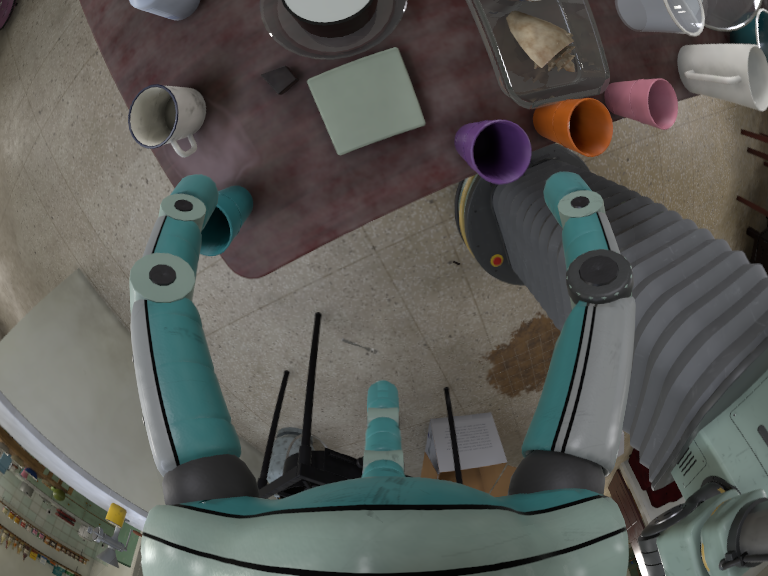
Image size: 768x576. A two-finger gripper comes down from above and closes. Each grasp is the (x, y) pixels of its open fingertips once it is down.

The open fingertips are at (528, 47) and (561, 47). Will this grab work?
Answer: No

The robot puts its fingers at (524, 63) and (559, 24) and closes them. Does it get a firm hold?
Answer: Yes

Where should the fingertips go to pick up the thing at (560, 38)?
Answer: [[521, 60], [561, 25]]

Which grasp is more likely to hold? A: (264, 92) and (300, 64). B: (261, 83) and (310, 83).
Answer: A

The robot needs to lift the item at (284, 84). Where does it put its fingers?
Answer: [[262, 66], [300, 91]]

